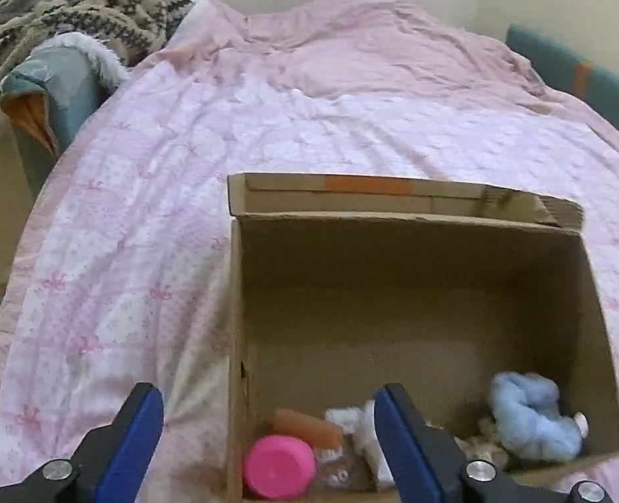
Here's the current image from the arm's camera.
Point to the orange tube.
column 305, row 424

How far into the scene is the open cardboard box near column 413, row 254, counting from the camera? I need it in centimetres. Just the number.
31.2

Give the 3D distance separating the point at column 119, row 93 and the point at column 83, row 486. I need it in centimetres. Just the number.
65.0

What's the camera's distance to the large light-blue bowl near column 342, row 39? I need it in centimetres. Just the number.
not in this picture

